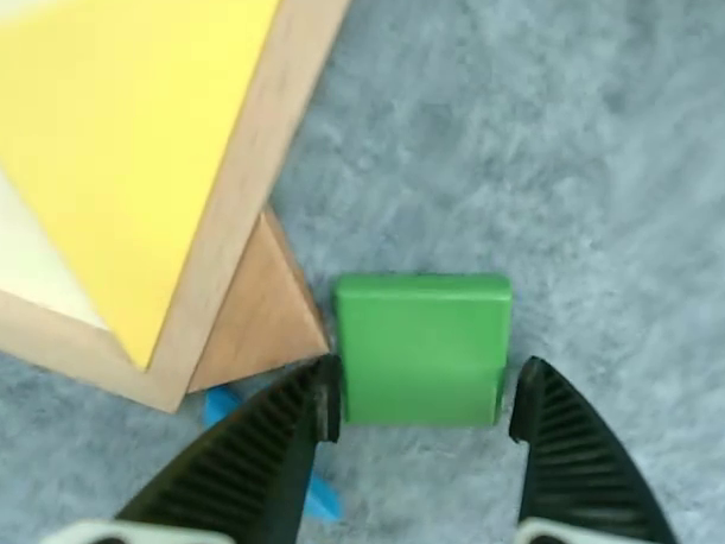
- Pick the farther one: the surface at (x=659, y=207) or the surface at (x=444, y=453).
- the surface at (x=444, y=453)
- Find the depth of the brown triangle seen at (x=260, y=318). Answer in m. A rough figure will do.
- approx. 0.11m
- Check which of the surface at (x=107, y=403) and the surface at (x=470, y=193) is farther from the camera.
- the surface at (x=107, y=403)
